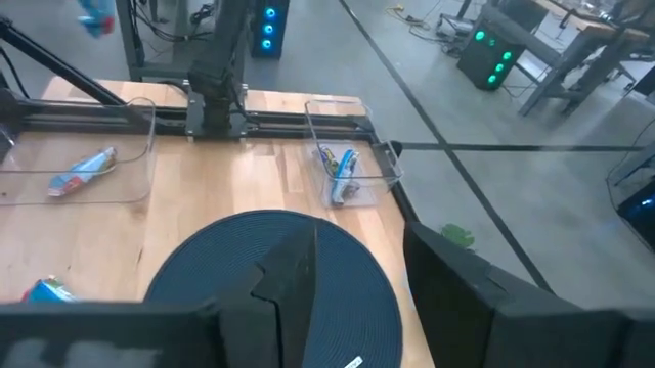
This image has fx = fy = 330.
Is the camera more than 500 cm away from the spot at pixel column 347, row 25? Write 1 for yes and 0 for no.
0
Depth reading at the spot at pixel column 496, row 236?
The spot at pixel column 496, row 236 sits about 188 cm away.
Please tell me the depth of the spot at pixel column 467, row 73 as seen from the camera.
The camera is 348 cm from the spot at pixel column 467, row 73.
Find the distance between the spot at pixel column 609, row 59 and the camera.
Somewhere near 299 cm.
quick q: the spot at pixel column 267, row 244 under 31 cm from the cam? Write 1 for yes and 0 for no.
0
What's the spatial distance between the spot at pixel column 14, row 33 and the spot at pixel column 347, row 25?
The distance is about 354 cm.
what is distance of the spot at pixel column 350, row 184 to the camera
60 cm, roughly.
